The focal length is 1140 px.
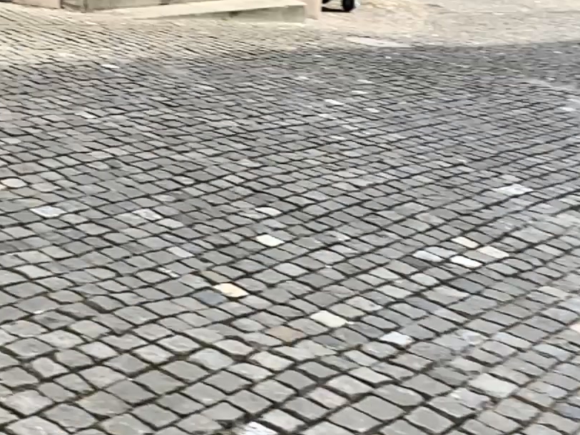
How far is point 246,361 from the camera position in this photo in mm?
3171

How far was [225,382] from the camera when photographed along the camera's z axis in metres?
3.02

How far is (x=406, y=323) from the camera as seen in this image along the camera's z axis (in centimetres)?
364

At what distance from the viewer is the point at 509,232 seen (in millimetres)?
4742

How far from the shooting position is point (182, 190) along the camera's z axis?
469cm

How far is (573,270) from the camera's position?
439 cm

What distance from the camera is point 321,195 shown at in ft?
16.1

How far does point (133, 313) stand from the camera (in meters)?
3.38

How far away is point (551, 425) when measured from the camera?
10.0ft

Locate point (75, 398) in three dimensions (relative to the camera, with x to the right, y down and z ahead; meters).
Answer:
(-0.53, 0.45, 2.80)
